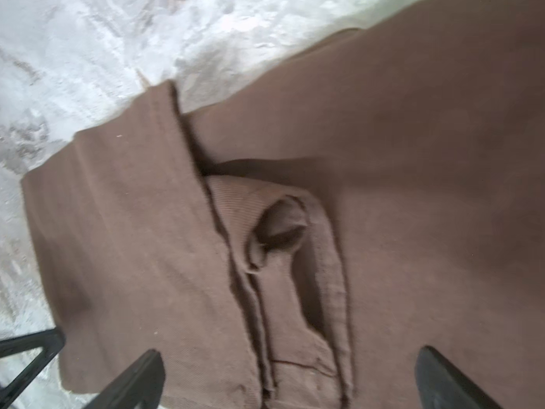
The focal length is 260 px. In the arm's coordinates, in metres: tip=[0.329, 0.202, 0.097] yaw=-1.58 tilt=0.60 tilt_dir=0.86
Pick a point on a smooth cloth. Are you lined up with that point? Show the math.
Smooth cloth: pixel (471, 129)
Spot straight below the gripper: (337, 294)
Offset right in the image ≈ 0.061 m
Offset up in the image ≈ 0.085 m
Image right, in the arm's axes = (cos(yaw), sin(yaw)) = (cos(-1.58), sin(-1.58)) = (-0.009, -1.000)
Image up, in the arm's axes = (-sin(yaw), cos(yaw)) = (1.000, -0.009)
Move = offset right × image right + offset up × image up = 0.061 × (-0.009, -1.000) + 0.085 × (1.000, -0.009) = (0.084, -0.062) m
New position = tip + move = (0.329, 0.202) + (0.084, -0.062) = (0.413, 0.140) m
Length of the move = √(0.084² + (-0.062)²) = 0.104 m
Lined up (within 0.02 m)? 0.104 ≥ 0.02, so no
